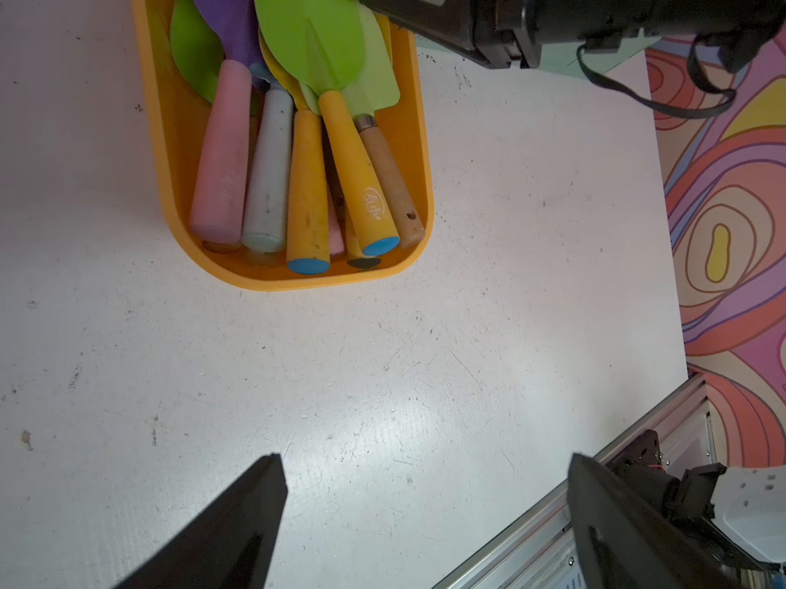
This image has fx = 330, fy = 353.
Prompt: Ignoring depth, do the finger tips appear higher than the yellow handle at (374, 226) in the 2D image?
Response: No.

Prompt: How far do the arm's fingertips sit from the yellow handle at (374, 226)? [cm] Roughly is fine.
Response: About 14 cm.

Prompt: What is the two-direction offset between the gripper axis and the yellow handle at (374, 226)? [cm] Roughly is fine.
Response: Left: 3 cm / up: 3 cm.

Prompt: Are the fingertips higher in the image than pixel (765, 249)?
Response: No.

